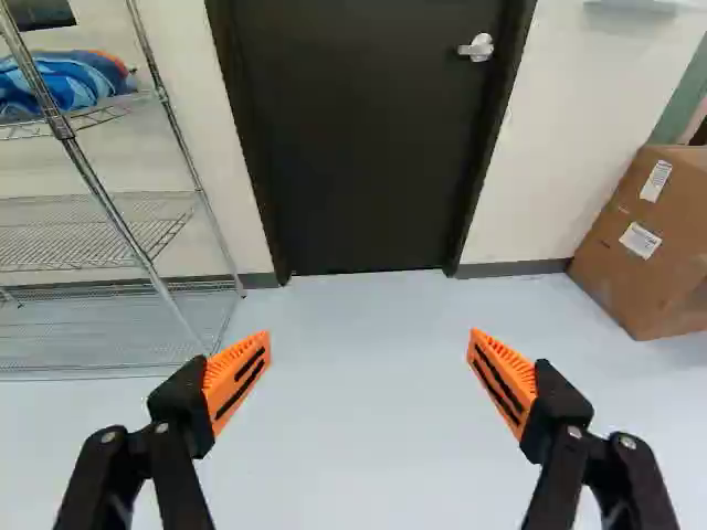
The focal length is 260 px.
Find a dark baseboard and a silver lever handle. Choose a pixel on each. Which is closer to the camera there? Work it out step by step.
Dark baseboard: pixel (467, 271), depth ≈ 144.7 cm
Silver lever handle: pixel (479, 50), depth ≈ 85.1 cm
Depths: 85.1 < 144.7
Answer: silver lever handle
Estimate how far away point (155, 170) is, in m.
1.002
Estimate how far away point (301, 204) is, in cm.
123.4
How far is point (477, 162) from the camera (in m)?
1.097
